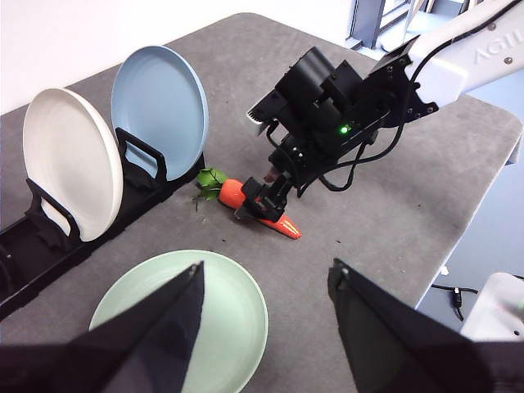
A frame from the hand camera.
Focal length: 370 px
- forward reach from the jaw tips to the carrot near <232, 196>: 40 cm
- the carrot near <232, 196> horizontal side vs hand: left
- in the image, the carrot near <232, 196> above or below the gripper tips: above
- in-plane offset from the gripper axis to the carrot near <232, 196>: left by 5 cm; down by 12 cm
